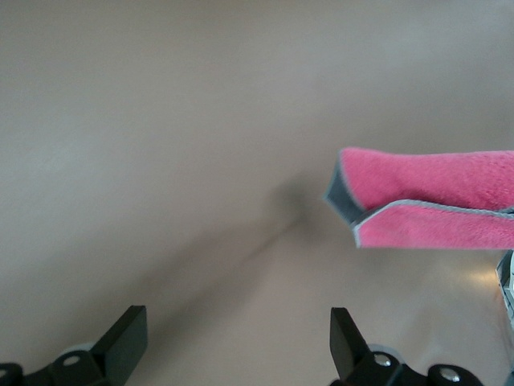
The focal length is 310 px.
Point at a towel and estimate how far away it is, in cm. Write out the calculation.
Pixel: (442, 201)
Endpoints: (418, 248), (420, 155)
Size in pixels = sqrt((420 - 418)^2 + (248 - 155)^2) = 93 px
Physical size: about 9.1 cm
Distance = focal length * physical size / size in pixels = 310 * 9.1 / 93 = 30.3 cm
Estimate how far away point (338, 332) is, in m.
0.13
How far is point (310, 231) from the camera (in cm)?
48.9
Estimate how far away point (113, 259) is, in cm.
33.6
